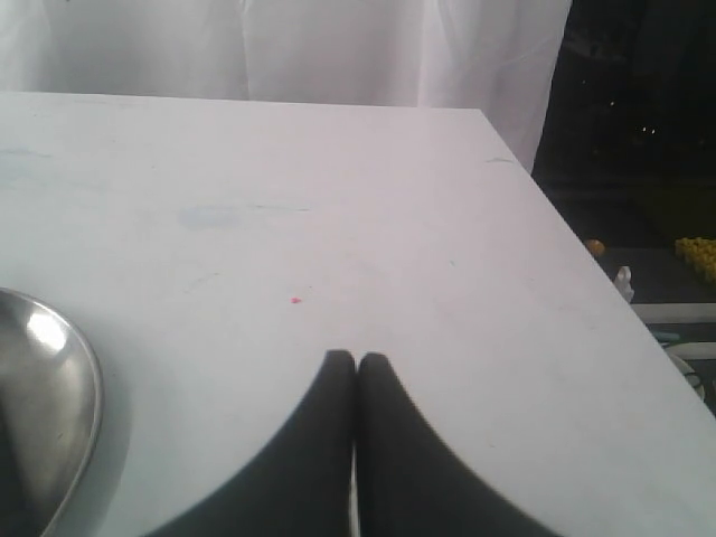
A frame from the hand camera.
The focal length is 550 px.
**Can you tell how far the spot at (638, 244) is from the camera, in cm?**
191.6 cm

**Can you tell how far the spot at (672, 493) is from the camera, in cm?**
26.9 cm

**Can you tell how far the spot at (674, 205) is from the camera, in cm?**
212.5 cm

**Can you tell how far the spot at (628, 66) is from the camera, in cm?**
234.1 cm

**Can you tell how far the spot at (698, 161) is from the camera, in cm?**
239.5 cm

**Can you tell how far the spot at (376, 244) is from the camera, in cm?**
44.2 cm

